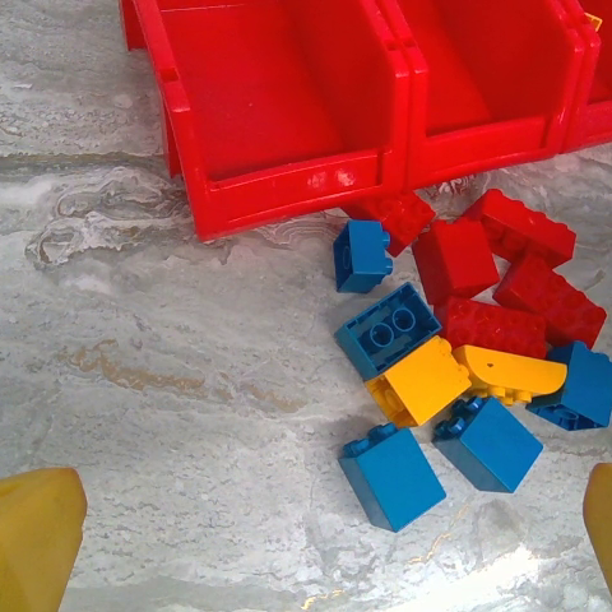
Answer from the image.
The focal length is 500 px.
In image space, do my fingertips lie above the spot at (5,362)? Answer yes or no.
no
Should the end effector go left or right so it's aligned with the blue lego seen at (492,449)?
right
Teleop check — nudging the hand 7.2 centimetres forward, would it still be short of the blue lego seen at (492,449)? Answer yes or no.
yes
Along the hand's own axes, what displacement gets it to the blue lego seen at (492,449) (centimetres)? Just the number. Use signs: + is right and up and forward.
[8.2, -10.2, 12.9]
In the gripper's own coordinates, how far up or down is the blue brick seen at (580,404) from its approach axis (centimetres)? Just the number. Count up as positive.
-9.4
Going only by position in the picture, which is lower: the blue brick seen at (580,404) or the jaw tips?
the jaw tips
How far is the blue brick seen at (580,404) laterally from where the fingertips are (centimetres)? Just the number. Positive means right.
13.7
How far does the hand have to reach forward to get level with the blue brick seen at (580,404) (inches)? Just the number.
6.1
